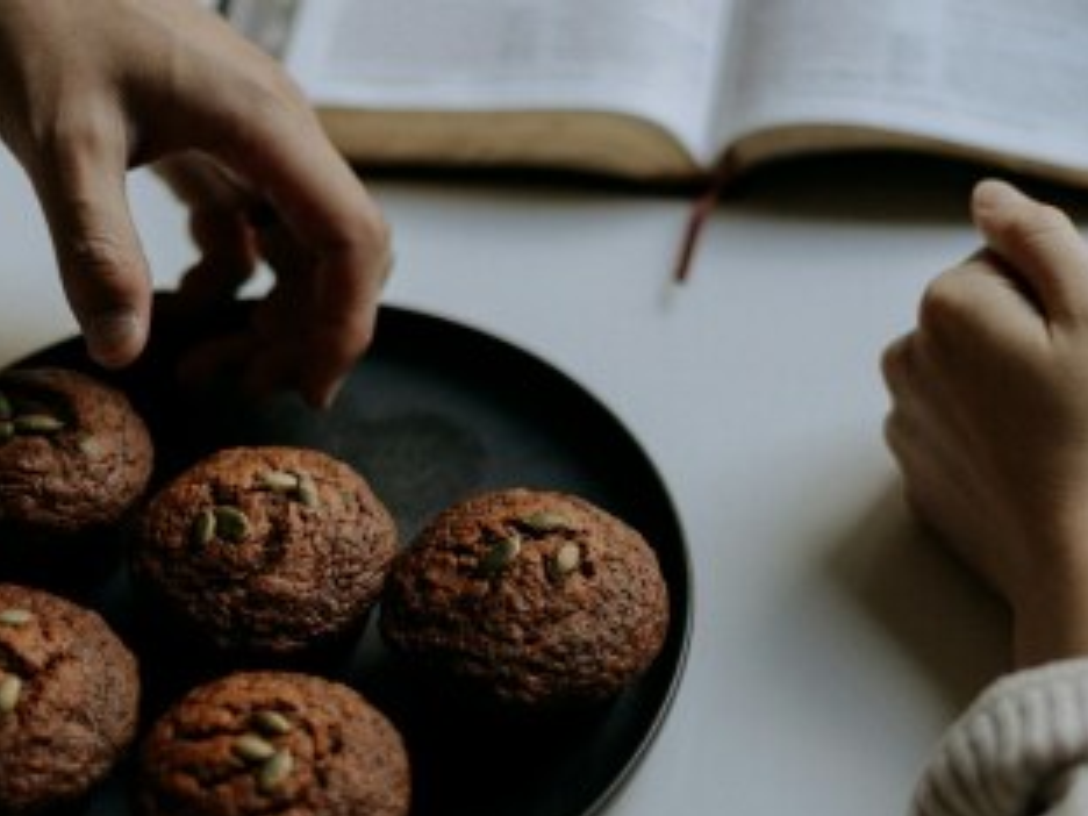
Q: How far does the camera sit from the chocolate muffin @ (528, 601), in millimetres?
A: 621 millimetres from the camera.
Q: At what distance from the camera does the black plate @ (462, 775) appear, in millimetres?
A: 628 millimetres, roughly.
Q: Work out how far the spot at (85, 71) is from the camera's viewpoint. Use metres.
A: That's 0.66 metres.
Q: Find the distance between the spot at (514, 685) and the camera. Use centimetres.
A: About 62 centimetres.
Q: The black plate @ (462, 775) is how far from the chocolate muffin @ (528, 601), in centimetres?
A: approx 5 centimetres
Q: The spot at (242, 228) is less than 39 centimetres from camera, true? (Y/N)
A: N
